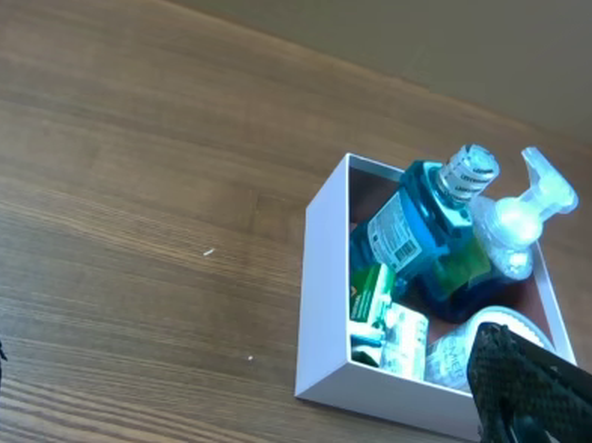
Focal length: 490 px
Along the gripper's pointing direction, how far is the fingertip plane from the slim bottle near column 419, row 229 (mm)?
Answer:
258
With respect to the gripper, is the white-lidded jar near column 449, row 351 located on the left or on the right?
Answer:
right
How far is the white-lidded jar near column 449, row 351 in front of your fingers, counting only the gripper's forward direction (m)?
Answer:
0.211
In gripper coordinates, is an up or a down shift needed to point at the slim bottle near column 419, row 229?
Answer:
down
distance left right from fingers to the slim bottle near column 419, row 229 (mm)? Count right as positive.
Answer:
+144
